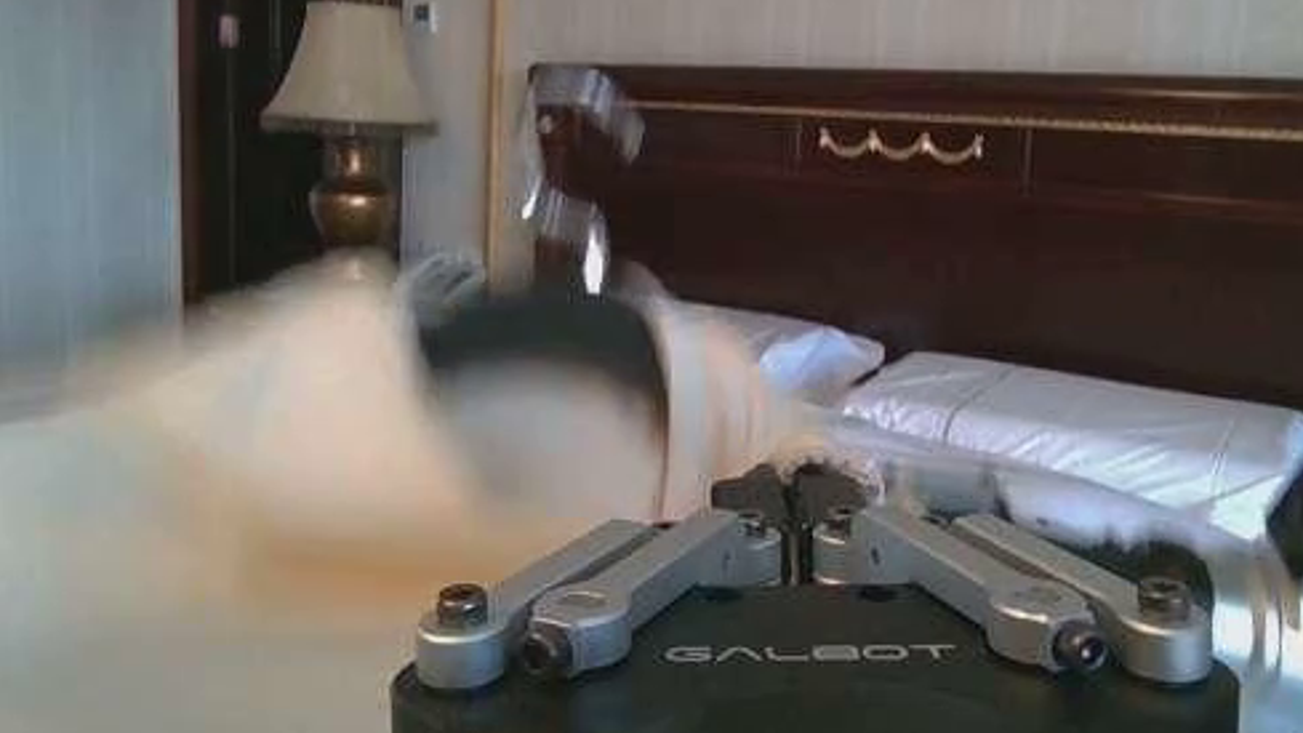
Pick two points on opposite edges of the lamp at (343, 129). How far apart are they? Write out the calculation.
Actual span ≈ 56.0 cm
Edges: (311, 207), (394, 8)
Span in the image = √((394 - 311)² + (207 - 8)²) = 216 px
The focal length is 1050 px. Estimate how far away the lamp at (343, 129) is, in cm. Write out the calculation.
Distance = focal length · actual span / span in the image = 1050 · 56.0 / 216 = 272.2 cm
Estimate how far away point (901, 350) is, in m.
2.10
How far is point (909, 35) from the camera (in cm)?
208.6
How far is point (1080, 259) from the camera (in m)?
1.89
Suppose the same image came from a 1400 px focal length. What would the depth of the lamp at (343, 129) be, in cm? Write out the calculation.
Distance = focal length · actual span / span in the image = 1400 · 56.0 / 216 = 363.0 cm
